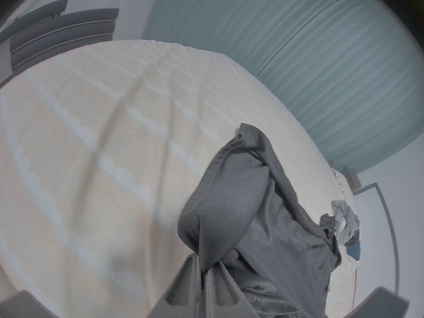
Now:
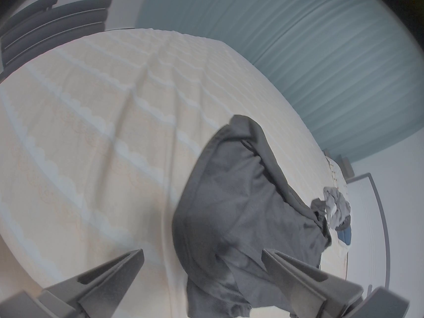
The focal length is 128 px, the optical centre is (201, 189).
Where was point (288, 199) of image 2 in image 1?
[297, 216]
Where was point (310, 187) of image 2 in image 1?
[318, 202]
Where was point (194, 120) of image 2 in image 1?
[190, 131]
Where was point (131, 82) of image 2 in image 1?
[124, 91]
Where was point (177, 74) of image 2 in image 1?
[175, 84]
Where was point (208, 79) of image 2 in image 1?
[208, 90]
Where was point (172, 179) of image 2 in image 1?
[161, 199]
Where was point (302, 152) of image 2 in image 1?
[307, 164]
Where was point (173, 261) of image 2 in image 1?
[160, 295]
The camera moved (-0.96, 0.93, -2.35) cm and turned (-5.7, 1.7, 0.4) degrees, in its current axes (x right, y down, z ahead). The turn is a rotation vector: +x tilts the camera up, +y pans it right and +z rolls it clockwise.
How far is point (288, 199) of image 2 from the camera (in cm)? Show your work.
Match in image 1: (297, 216)
Lens distortion: too large to triangulate
Depth ≈ 25.1 cm
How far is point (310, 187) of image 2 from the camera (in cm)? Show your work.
Match in image 1: (318, 202)
Lens distortion: too large to triangulate
Depth ≈ 40.0 cm
